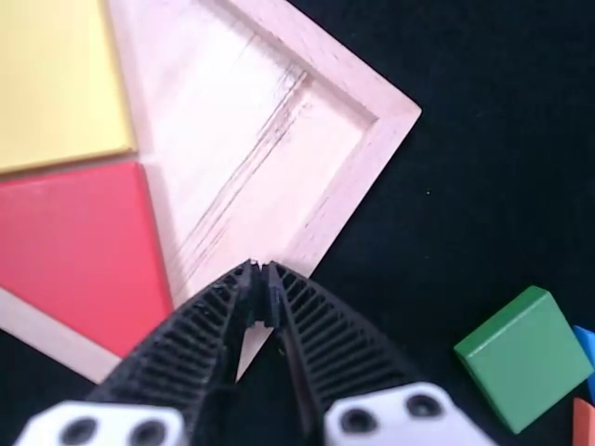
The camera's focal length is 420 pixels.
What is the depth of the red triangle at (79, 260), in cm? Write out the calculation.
Real span ≈ 5.0 cm
Edge pixels: (64, 173), (94, 341)
Span in the image = √((94 − 64)² + (341 − 173)²) = 171 px
Depth = focal length × real span / span in the image = 420 × 5.0 / 171 = 12.3 cm
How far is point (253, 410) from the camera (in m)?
0.135
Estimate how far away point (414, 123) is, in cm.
13.6
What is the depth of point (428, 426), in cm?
7.2
